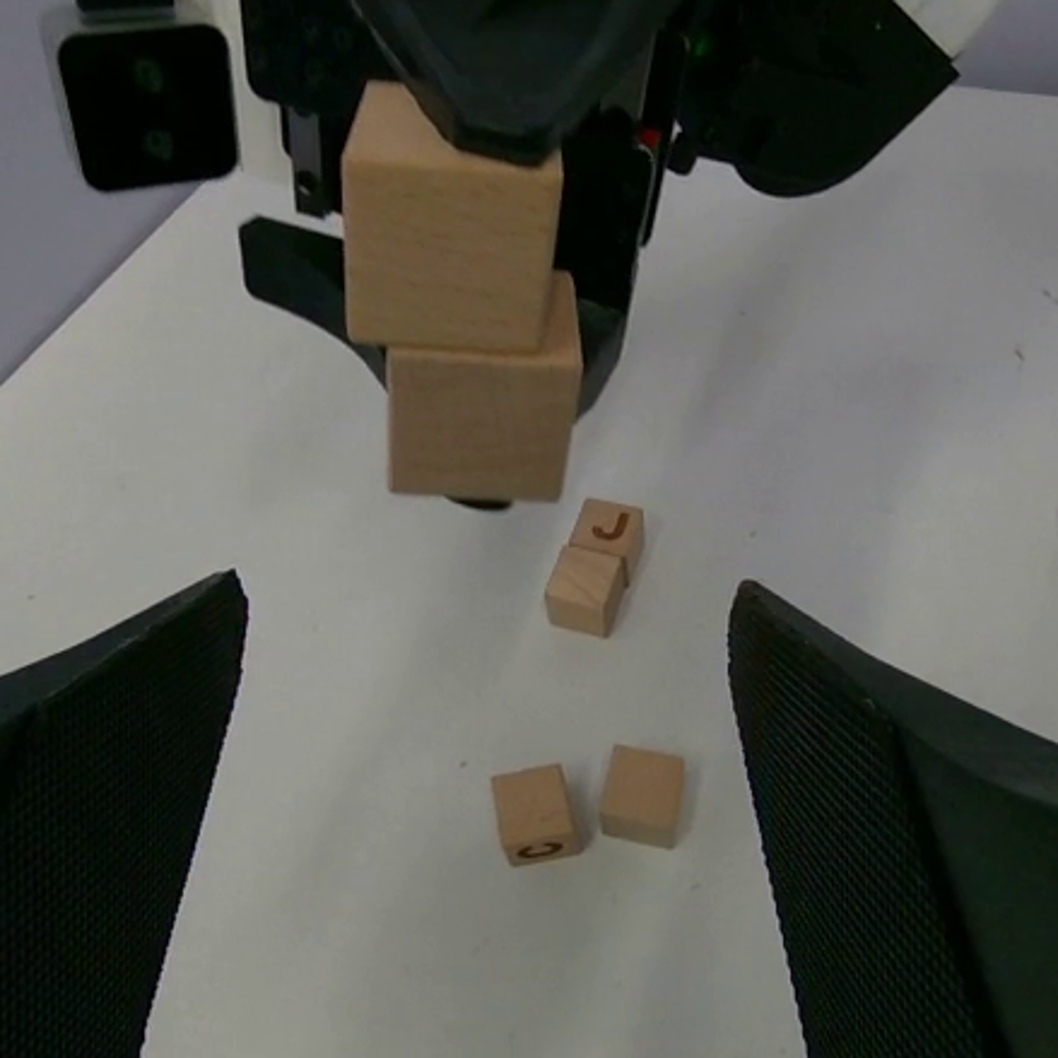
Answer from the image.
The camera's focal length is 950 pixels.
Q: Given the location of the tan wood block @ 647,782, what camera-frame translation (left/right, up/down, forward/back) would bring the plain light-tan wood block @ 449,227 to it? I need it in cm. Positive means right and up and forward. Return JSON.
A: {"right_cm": 6.2, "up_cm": -15.6, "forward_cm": 24.5}
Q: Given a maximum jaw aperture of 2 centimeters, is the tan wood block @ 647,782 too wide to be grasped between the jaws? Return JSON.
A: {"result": true}
